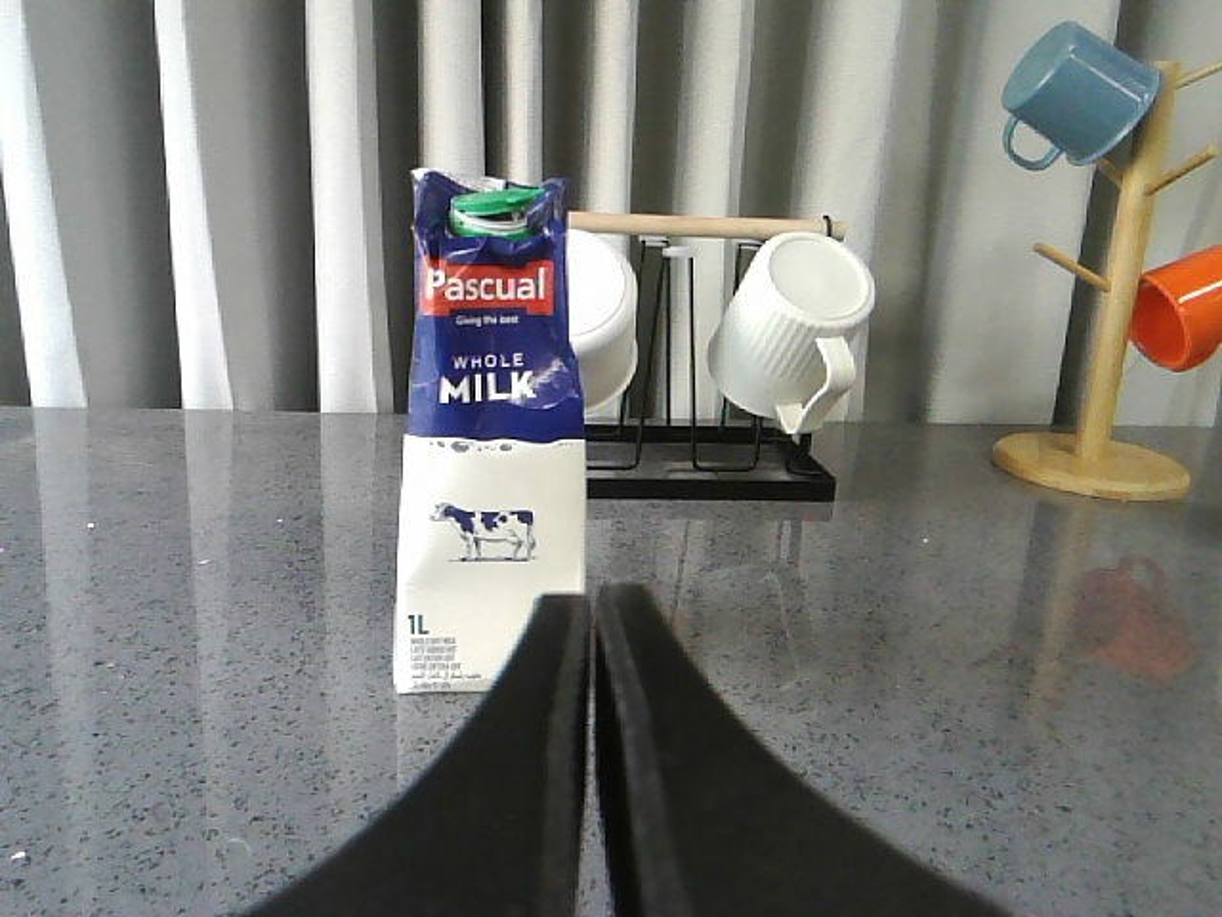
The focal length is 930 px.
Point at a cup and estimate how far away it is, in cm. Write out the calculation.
Position in the image: (778, 348)
Edge pixels: (753, 414), (843, 246)
Apparent size = sqrt((843 - 753)^2 + (414 - 246)^2) = 191 px
Physical size ≈ 12.0 cm
Depth = focal length * physical size / apparent size = 930 * 12.0 / 191 = 58.4 cm
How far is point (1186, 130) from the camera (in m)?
0.764
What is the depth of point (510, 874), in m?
0.064
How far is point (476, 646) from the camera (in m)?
0.373
